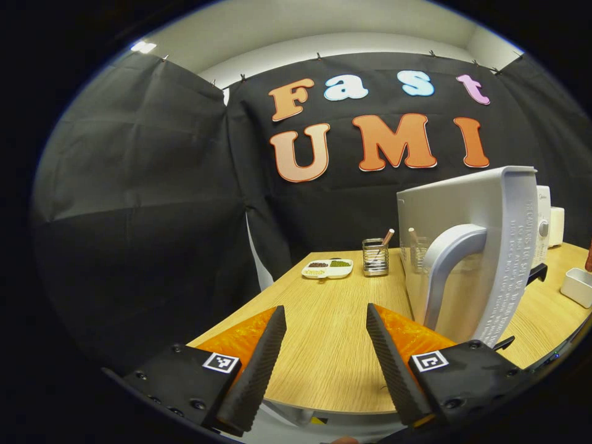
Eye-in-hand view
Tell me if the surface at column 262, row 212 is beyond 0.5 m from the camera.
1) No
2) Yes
2
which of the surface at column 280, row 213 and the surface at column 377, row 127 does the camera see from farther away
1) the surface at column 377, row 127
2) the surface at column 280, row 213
2
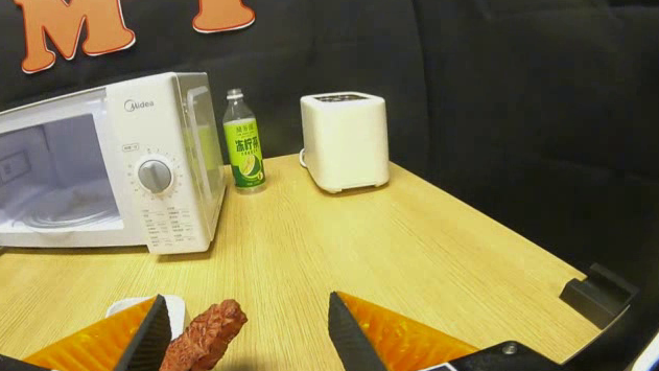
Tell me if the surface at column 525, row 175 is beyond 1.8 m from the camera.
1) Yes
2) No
2
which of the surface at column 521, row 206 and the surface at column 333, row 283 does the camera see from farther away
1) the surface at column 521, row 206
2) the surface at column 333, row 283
1
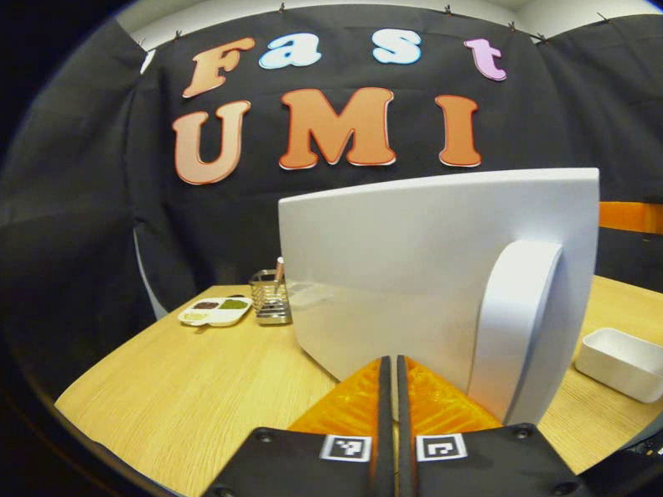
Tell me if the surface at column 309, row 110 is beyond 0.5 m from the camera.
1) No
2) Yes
2
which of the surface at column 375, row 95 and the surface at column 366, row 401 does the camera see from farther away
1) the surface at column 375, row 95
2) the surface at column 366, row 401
1
